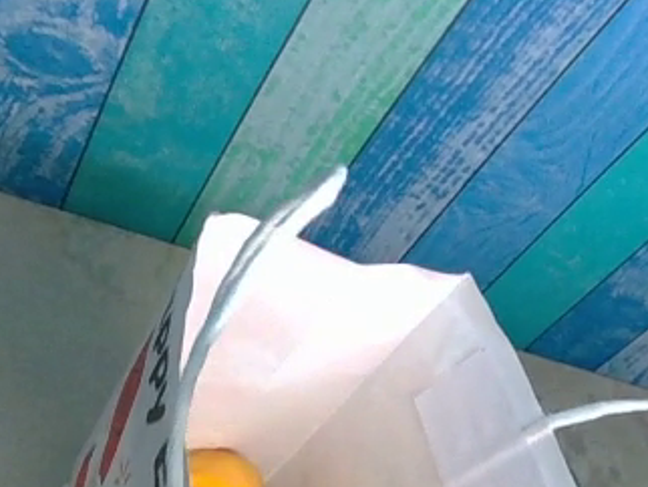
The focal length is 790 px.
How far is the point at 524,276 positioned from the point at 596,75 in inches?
8.17

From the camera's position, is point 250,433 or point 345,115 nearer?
point 250,433

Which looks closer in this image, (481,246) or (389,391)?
(389,391)

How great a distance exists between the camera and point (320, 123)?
23.23 inches

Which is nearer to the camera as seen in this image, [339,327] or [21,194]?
[339,327]

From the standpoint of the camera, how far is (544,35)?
561 millimetres

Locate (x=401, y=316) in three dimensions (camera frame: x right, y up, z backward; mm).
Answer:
(30, -29, -309)

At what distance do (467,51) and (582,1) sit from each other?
0.256 ft

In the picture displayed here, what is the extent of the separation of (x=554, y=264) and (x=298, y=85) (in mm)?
305

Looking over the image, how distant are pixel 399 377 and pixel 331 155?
30.4cm

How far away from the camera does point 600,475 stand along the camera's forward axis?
713 mm

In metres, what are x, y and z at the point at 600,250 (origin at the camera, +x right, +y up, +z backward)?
(0.244, -0.008, -0.719)

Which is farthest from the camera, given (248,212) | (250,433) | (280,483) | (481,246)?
(481,246)

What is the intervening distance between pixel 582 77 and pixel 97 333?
1.274ft

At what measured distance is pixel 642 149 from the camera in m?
0.642

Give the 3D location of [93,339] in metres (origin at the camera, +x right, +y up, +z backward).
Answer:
(-0.158, -0.066, -0.524)

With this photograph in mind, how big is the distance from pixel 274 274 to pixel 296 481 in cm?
16.0

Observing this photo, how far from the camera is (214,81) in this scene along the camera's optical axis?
0.554 meters

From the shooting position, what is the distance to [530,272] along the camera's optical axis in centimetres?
72.8

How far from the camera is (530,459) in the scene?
27.3cm

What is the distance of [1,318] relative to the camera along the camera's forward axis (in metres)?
0.496

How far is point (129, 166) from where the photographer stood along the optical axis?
0.593m

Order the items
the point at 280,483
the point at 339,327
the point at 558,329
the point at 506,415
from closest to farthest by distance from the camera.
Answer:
1. the point at 506,415
2. the point at 339,327
3. the point at 280,483
4. the point at 558,329
